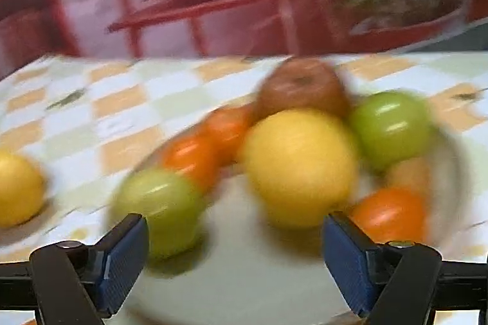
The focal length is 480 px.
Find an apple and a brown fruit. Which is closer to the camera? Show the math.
Apple: at (161, 194), depth ≈ 23.1 cm
Brown fruit: at (301, 81), depth ≈ 27.0 cm
Comparison: 23.1 < 27.0
Closer: apple
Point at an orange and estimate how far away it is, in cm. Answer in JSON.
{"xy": [386, 215], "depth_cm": 19.0}
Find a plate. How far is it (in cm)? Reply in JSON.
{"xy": [254, 279], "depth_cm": 21.8}
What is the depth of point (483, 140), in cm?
26.9
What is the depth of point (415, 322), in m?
0.07
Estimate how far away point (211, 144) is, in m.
0.29
